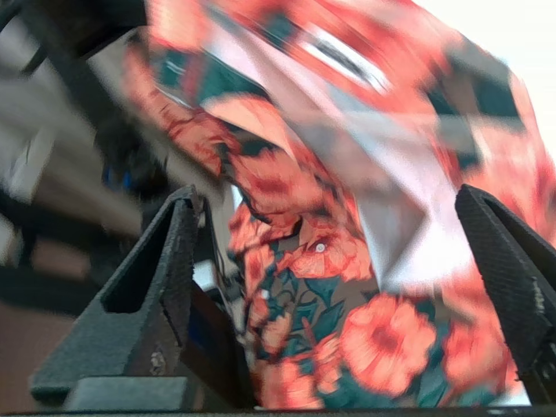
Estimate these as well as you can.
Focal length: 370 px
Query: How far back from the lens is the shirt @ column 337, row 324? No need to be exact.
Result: 17in
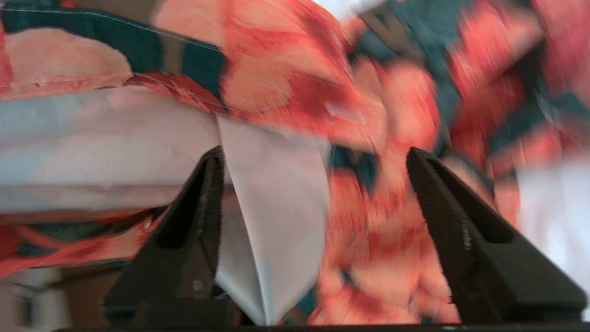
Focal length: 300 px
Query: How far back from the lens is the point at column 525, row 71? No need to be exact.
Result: 7in
